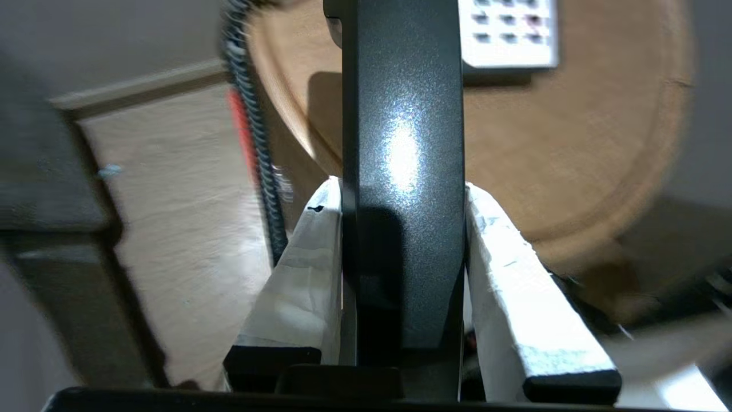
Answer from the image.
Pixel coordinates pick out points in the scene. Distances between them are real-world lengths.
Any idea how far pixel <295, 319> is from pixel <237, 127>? Estimated: 83.8 cm.
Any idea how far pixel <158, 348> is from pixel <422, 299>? Estimated: 81.2 cm.
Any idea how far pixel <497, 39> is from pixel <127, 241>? Estimated: 77.3 cm.
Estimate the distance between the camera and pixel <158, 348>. About 73.4 cm from the camera.
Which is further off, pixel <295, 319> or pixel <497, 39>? Pixel <497, 39> is the more distant one.
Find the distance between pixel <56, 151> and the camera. 54.5 cm, roughly.
